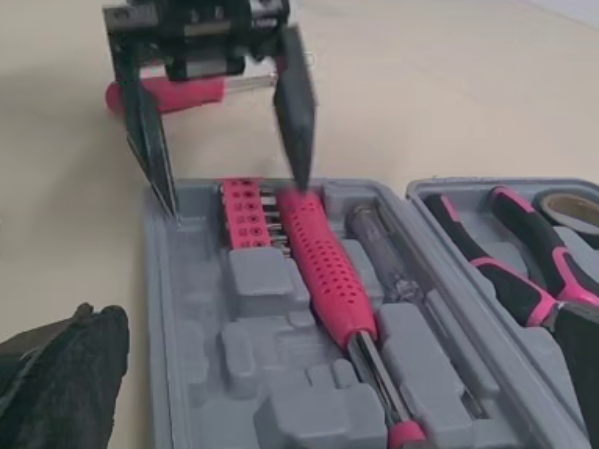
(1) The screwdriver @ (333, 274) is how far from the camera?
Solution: 23.4 centimeters
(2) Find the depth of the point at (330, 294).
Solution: 22.5 centimeters
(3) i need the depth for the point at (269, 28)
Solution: 26.1 centimeters
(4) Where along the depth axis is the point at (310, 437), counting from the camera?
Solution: 16.8 centimeters
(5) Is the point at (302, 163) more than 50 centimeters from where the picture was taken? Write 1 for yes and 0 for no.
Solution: 0
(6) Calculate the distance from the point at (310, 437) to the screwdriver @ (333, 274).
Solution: 7.8 centimeters
